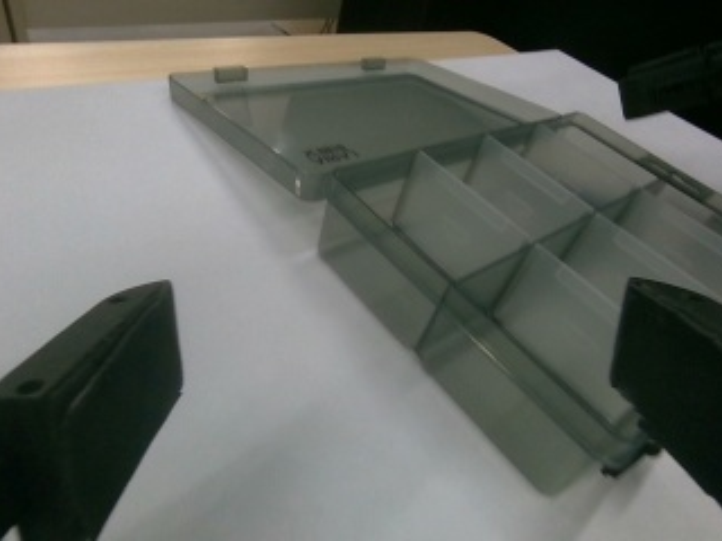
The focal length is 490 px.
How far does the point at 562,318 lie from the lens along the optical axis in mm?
182

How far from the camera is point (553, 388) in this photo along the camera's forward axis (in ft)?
0.438

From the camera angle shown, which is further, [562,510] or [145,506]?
[562,510]

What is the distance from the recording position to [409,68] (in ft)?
1.251

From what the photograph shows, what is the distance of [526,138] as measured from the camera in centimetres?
26.9

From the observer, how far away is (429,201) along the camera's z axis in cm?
21.3

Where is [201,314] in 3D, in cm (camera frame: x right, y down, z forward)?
(-5.6, 1.6, 17.1)

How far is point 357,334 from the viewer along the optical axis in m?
0.184

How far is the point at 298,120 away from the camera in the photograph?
0.910ft

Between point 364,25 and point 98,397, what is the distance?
1413 millimetres

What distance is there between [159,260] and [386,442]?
0.107 metres

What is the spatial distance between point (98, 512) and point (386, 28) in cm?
138.3

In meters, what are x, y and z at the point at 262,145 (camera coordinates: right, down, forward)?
(-0.043, -0.054, 0.211)

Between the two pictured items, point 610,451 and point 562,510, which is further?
point 562,510

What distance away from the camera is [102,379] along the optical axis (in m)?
0.067

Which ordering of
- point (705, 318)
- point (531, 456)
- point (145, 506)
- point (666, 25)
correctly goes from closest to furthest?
point (705, 318) → point (145, 506) → point (531, 456) → point (666, 25)

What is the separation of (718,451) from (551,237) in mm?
129
